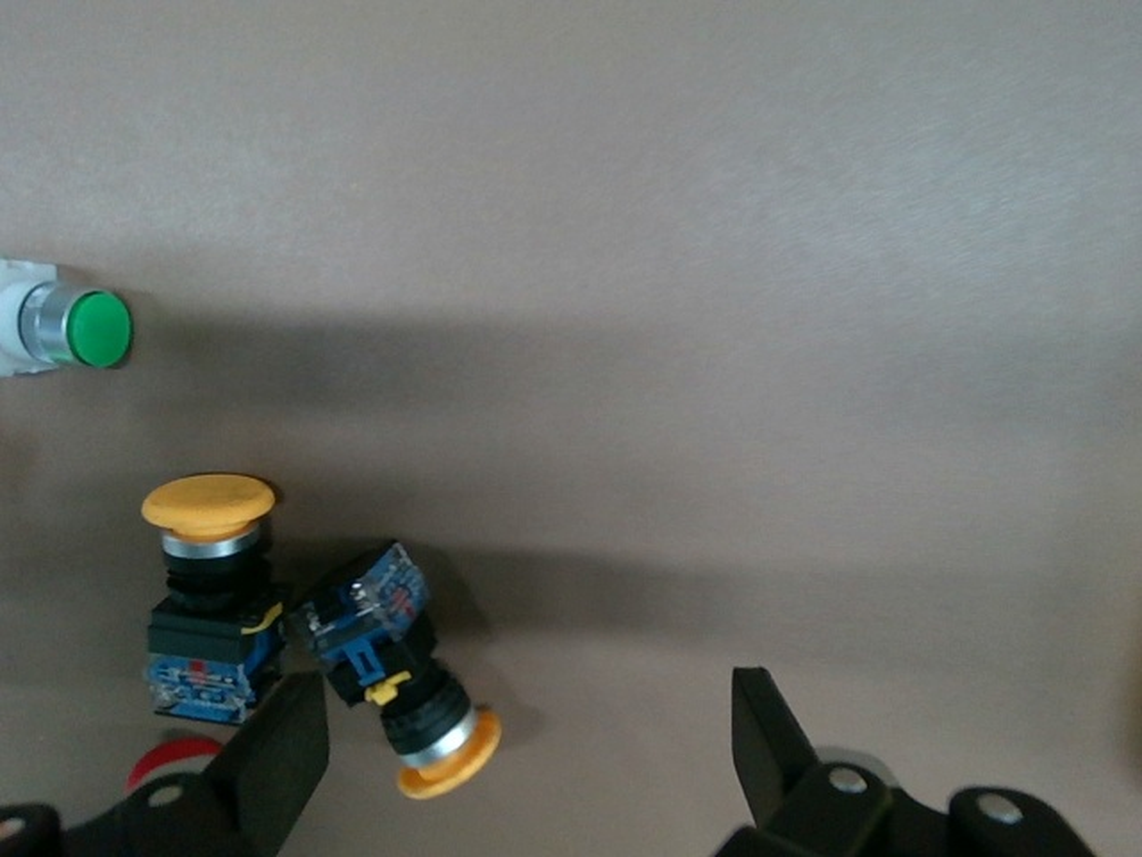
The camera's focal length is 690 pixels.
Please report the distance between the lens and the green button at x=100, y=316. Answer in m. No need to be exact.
Around 0.22 m
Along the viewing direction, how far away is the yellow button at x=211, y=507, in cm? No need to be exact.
Around 21 cm
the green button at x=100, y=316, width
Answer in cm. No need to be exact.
Around 2 cm
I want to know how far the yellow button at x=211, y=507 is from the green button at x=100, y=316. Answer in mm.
Around 72 mm
